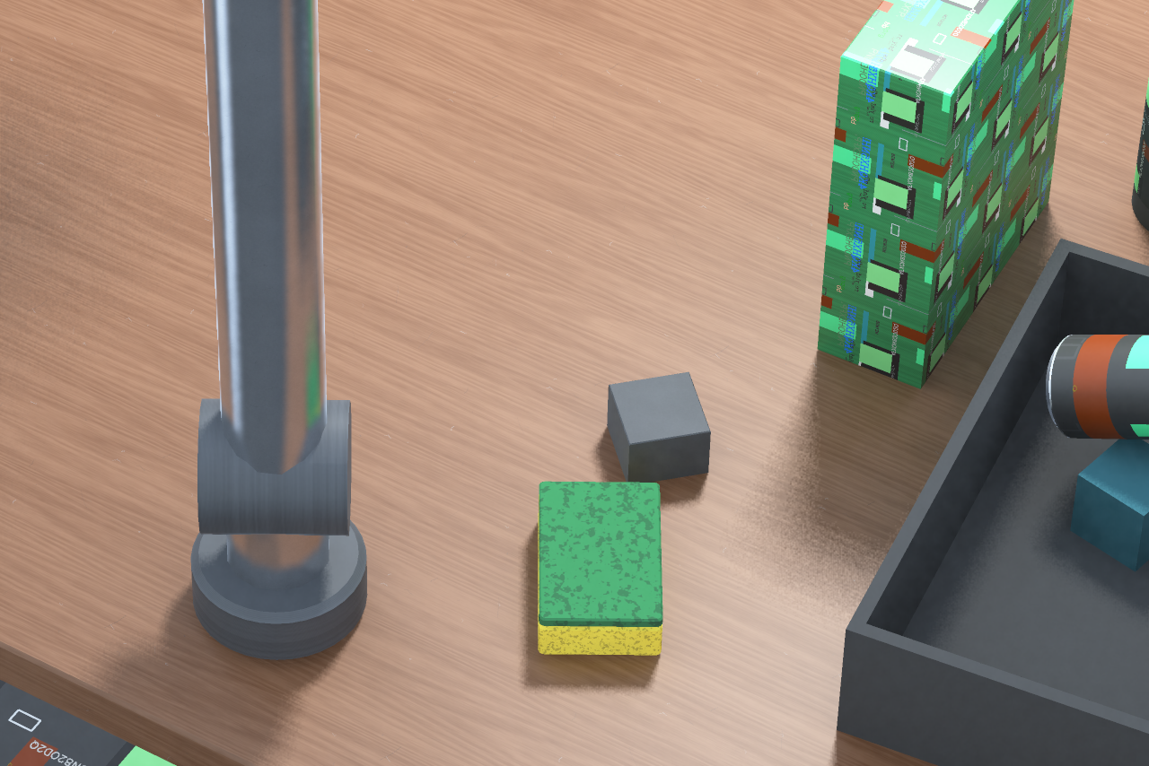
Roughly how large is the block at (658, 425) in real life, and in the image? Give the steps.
True span: about 5.4 cm
Edges: (650, 377), (667, 479)
Apparent span = sqrt((667 - 650)^2 + (479 - 377)^2) = 103 px
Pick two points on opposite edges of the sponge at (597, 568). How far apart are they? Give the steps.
True span: about 6.1 cm
Edges: (539, 568), (661, 568)
Apparent span = 661 - 539 = 122 px
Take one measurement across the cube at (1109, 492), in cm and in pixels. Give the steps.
True span: about 5.5 cm
Edges: (1109, 447), (1109, 555)
Apparent span = 555 - 447 = 108 px
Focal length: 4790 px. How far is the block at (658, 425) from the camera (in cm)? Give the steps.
Depth = focal length * true span / apparent span = 4790 * 5.4 / 103 = 251.1 cm
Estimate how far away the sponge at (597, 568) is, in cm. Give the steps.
Depth = focal length * true span / apparent span = 4790 * 6.1 / 122 = 239.5 cm
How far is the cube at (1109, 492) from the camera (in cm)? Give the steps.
Depth = focal length * true span / apparent span = 4790 * 5.5 / 108 = 243.9 cm
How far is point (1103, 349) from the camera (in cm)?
241.4
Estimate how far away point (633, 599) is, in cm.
237.7
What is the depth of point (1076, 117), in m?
2.67
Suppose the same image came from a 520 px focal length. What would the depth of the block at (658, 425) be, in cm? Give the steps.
Depth = focal length * true span / apparent span = 520 * 5.4 / 103 = 27.3 cm
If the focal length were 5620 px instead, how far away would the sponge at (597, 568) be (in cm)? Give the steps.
Depth = focal length * true span / apparent span = 5620 * 6.1 / 122 = 281.0 cm
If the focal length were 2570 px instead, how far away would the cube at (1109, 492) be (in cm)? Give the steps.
Depth = focal length * true span / apparent span = 2570 * 5.5 / 108 = 130.9 cm
